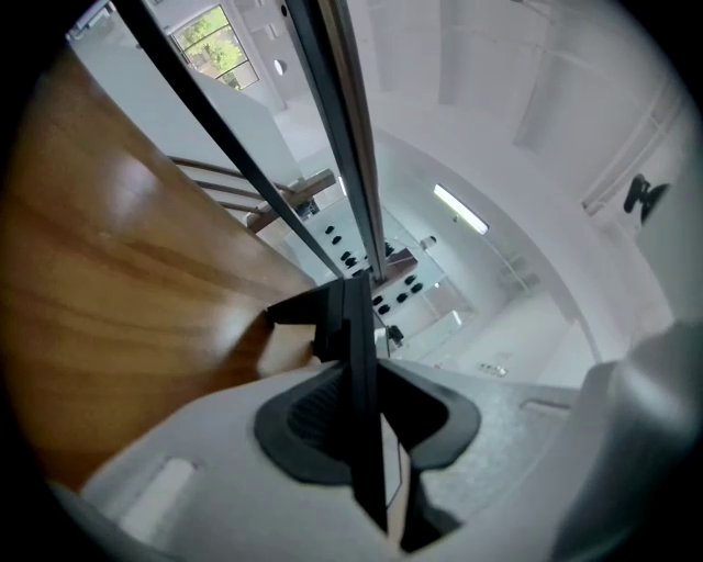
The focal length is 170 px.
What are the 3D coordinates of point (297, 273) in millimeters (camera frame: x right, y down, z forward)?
(-134, -13, 350)

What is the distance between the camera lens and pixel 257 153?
1242 mm

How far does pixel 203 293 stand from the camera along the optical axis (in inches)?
3.94

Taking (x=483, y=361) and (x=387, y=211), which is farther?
(x=387, y=211)

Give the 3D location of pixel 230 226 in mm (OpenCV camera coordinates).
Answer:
(-167, -70, 180)

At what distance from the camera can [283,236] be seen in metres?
3.824

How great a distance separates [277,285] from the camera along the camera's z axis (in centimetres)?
23.2

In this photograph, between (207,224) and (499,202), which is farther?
(499,202)

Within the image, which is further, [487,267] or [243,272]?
[487,267]

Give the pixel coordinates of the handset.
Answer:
(356, 329)

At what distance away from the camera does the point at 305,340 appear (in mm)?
219

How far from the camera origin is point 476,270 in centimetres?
308.9

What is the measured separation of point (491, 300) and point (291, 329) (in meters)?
3.936

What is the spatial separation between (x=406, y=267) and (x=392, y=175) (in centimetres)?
354.2

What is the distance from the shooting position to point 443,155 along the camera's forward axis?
1531 millimetres

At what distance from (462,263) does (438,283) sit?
2.206 ft

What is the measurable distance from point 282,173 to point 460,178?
1952 millimetres

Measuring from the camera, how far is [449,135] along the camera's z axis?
1.644 meters
